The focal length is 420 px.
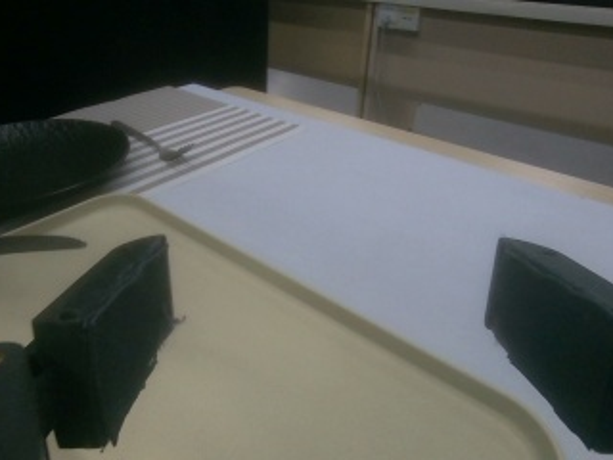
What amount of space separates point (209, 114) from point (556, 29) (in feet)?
4.089

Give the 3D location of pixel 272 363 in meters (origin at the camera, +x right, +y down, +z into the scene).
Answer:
(-0.020, 0.079, 0.246)

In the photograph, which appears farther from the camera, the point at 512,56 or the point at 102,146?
the point at 512,56

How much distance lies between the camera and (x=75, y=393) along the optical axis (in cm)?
6.0

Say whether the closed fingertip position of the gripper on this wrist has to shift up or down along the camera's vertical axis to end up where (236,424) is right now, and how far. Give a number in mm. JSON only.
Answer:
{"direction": "down", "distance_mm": 94}

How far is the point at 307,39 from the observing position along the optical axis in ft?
5.680

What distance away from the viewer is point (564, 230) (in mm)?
386

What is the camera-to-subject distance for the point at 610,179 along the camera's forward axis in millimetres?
1420

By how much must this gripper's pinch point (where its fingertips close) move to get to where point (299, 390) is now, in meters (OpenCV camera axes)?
(-0.008, 0.083, 0.120)

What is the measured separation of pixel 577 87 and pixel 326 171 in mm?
1285

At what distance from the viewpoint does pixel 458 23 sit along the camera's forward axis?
1.423 m

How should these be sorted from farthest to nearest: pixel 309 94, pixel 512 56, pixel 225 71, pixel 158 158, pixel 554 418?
pixel 309 94 > pixel 512 56 > pixel 225 71 > pixel 158 158 > pixel 554 418

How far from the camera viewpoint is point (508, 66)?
55.48 inches

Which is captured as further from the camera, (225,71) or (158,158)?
(225,71)

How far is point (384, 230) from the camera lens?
0.368m

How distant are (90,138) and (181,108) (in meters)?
0.159

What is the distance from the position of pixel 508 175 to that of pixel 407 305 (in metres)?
0.261

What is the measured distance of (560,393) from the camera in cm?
8.1

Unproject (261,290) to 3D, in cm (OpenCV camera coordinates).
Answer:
(-3.2, 4.3, 29.5)

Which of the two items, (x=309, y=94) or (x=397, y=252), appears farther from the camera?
(x=309, y=94)

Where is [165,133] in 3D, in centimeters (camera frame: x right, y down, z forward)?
(-17.6, -12.1, 51.2)

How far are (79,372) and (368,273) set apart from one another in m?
0.274

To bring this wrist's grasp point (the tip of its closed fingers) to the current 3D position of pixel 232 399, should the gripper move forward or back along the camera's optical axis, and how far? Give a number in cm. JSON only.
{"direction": "forward", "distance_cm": 11.2}

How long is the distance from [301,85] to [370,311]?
5.597 ft

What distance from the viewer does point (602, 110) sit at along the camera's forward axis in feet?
4.406

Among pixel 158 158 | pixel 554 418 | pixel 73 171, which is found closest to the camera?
pixel 554 418

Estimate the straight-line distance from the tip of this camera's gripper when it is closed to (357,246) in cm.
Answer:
23.7
